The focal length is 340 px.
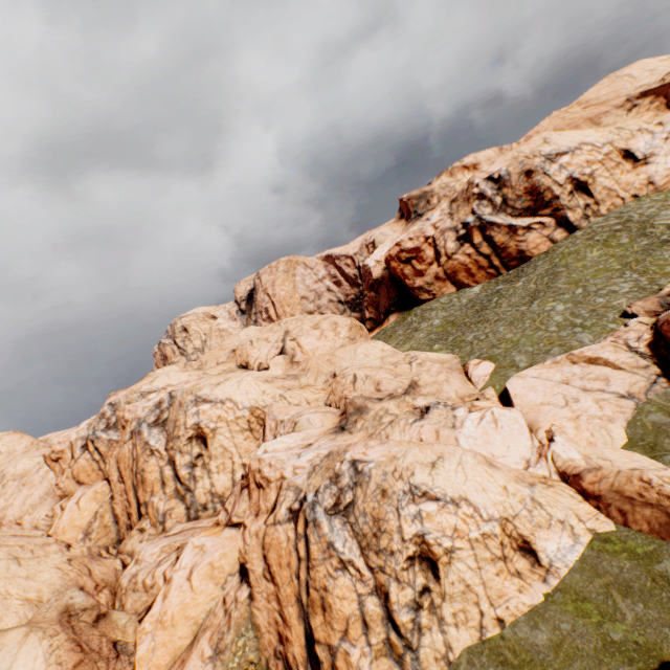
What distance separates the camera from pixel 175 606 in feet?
65.3

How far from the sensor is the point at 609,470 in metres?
15.9

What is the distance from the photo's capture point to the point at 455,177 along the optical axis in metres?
67.9

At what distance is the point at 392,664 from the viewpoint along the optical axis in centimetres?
1335

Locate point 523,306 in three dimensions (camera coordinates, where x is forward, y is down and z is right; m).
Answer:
(35.22, -3.03, 19.87)

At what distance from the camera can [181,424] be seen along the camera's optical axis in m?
34.2

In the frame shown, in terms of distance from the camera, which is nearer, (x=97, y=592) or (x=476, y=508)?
(x=476, y=508)

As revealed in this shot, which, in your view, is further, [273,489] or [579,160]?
[579,160]

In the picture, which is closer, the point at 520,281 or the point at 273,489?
the point at 273,489

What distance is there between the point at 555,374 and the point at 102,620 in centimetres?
3244

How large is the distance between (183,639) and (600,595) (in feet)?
68.7

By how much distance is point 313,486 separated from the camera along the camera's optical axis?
1794 cm

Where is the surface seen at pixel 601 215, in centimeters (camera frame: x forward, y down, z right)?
(4322, -1546, 3437)

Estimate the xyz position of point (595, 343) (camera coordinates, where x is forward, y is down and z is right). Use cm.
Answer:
(2369, 63, 1839)

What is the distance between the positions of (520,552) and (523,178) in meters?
45.9

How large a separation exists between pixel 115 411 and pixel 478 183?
2397 inches

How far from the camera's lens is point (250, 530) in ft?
63.4

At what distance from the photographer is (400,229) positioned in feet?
238

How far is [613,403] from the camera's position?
67.5 ft

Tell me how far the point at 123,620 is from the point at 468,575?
68.0ft

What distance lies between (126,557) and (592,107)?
85615mm

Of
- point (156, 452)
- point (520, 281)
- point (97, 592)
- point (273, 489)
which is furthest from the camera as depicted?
point (520, 281)

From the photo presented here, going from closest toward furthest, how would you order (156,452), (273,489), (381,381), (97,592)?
(273,489) → (97,592) → (381,381) → (156,452)
